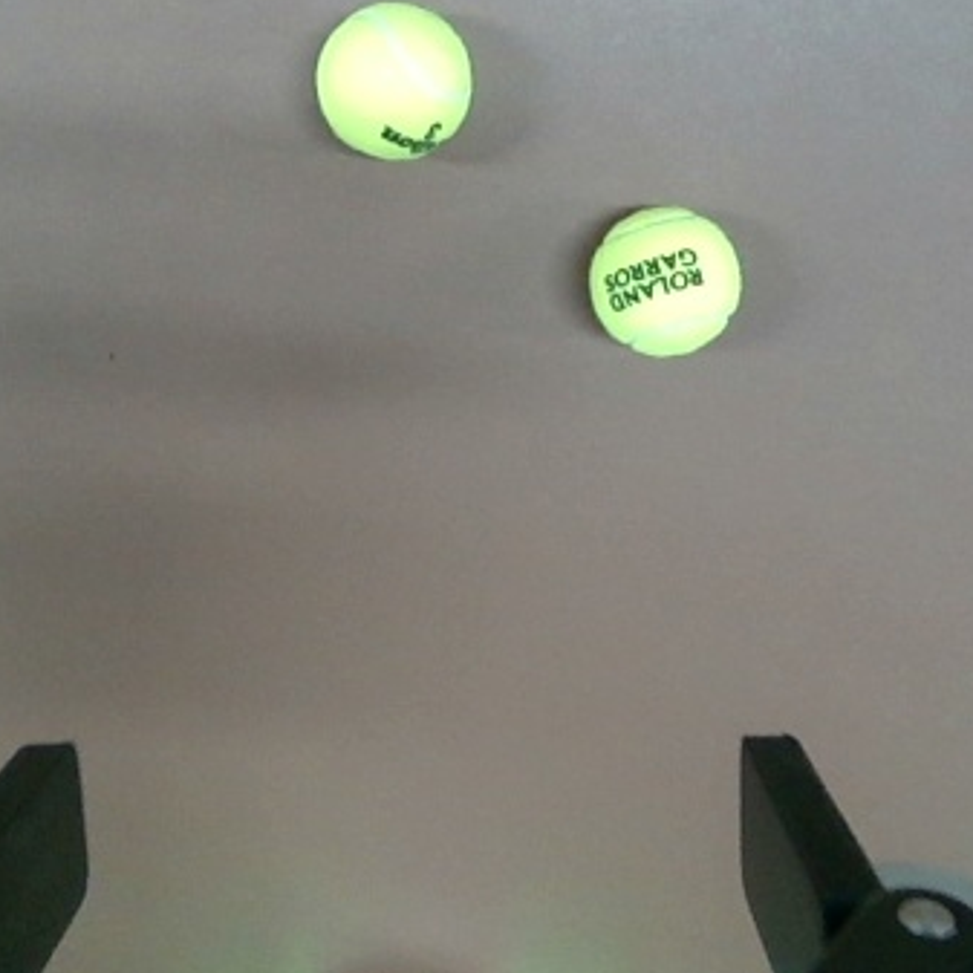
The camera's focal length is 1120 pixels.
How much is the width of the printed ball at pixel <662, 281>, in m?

Somewhere near 0.069 meters.

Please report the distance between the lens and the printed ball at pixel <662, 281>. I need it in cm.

It's about 48.5 centimeters away.

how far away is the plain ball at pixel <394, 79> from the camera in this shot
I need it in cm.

I'd say 46.5 centimeters.

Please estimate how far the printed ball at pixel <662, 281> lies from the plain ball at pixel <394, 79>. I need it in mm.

Close to 143 millimeters.

